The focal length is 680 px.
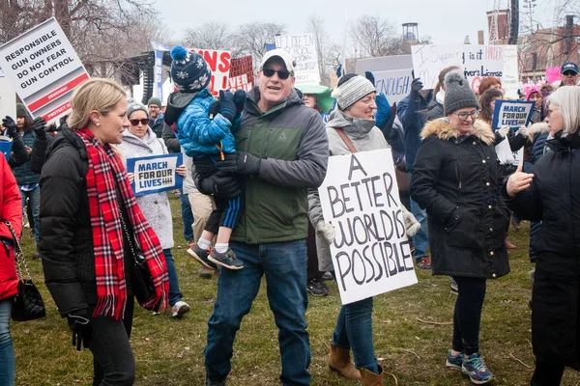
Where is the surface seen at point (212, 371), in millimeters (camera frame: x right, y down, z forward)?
(-486, 1113, 4266)

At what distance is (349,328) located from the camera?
4523 millimetres

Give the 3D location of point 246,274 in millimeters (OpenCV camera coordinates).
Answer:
(-267, 496, 4152)

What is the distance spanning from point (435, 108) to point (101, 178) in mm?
4991

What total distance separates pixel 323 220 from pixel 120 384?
1.73 meters

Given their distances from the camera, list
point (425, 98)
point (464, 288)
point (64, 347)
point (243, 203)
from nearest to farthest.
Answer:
point (243, 203), point (464, 288), point (64, 347), point (425, 98)

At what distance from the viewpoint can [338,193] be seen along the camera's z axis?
4.64 metres

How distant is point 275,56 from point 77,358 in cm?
302

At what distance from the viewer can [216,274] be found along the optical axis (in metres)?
8.59

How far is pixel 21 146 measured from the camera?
284 inches

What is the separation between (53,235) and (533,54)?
19.7 meters

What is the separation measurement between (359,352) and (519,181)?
151cm

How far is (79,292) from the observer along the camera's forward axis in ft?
11.1

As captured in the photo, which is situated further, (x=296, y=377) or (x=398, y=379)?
(x=398, y=379)

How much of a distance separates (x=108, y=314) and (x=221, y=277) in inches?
33.3

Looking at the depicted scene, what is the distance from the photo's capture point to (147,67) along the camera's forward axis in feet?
73.8

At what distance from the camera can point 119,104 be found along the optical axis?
3711 millimetres

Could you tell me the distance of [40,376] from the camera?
5.11m

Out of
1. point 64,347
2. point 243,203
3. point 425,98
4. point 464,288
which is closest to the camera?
point 243,203

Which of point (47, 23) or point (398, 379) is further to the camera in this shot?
point (47, 23)

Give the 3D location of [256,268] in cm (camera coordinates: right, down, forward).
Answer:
(-21, 47, 420)

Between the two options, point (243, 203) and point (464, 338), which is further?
point (464, 338)

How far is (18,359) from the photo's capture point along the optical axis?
5.54 m
